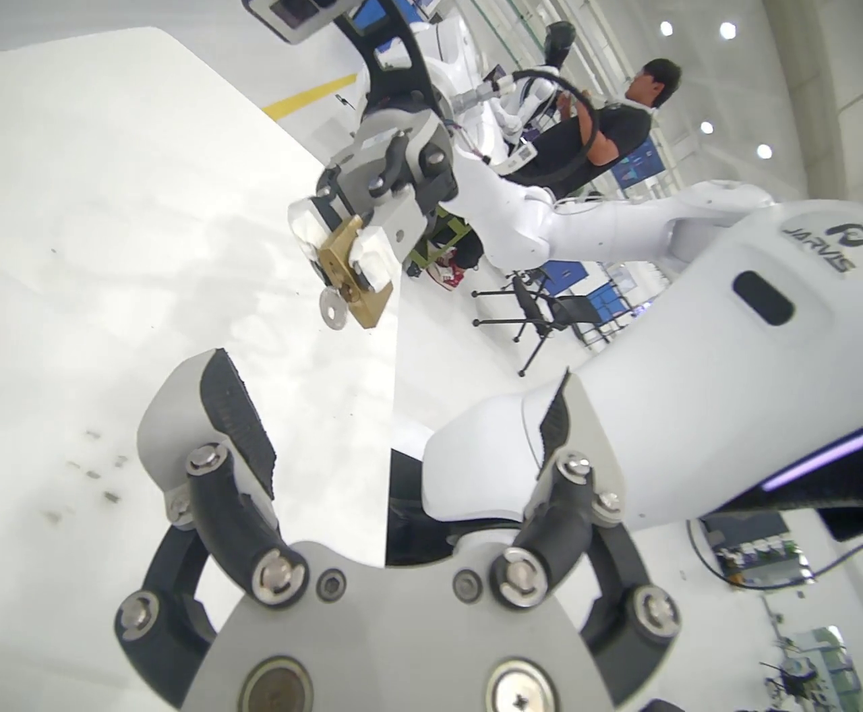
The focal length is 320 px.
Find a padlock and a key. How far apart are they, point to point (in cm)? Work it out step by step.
Padlock: at (354, 284), depth ≈ 14.3 cm
Key: at (332, 309), depth ≈ 13.6 cm
Gap in the image plane ≈ 1.5 cm
Depth gap = 14.3 - 13.6 = 0.7 cm
Straight-line distance = sqrt(gap in the image plane^2 + depth gap^2) = sqrt(1.5^2 + 0.7^2) = 1.7 cm
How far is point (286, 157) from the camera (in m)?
0.579
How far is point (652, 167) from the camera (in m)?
4.284
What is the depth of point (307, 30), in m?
0.148
